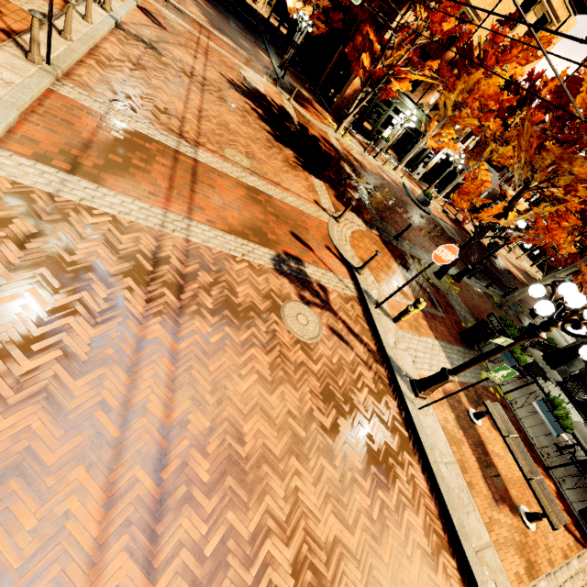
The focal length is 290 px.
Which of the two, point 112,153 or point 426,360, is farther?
point 426,360

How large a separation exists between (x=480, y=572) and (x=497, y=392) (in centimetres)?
569

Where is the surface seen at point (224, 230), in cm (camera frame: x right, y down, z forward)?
(-150, -136, 636)

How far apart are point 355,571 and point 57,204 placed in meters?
6.55

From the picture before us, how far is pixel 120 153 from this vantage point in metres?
5.98

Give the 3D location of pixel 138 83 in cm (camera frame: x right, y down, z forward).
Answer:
(-437, -591, 824)

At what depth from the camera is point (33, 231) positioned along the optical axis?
399 centimetres

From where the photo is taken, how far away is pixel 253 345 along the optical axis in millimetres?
4938

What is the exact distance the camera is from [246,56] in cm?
1825

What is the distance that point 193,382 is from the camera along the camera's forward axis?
3.97 metres

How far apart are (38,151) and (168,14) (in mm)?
14614

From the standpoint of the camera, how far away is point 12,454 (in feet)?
8.70

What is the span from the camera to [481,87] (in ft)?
57.1

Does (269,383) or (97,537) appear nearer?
(97,537)

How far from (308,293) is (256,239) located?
1.74 metres

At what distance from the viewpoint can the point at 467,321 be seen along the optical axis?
11.2 metres

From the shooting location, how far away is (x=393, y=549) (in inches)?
163

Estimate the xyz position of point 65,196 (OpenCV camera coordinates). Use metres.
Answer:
(-3.58, -1.52, 4.61)

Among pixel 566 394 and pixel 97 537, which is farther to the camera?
pixel 566 394

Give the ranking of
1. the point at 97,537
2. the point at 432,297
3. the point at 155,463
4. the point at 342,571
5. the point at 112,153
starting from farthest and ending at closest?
the point at 432,297 > the point at 112,153 > the point at 342,571 > the point at 155,463 > the point at 97,537

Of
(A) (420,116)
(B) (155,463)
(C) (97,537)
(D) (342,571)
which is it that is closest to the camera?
(C) (97,537)

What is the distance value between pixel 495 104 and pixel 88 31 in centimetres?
2143

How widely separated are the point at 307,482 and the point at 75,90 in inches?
351
